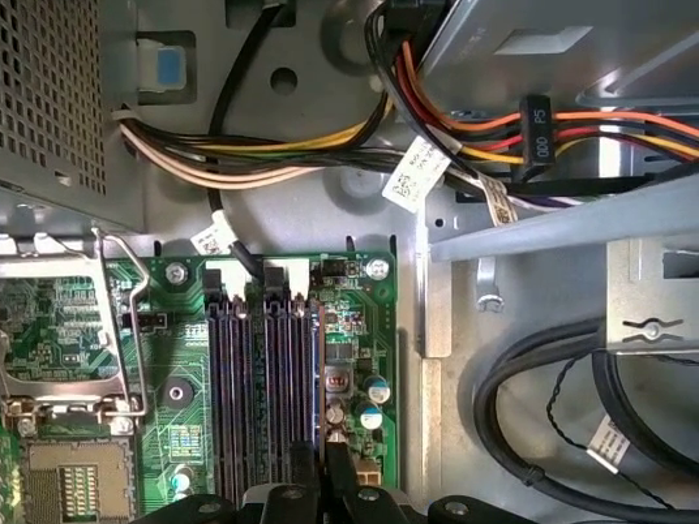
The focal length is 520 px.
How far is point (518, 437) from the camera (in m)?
0.203
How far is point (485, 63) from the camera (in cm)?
13.4
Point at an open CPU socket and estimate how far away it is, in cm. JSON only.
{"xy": [73, 481], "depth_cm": 18.9}
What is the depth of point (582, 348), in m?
0.184
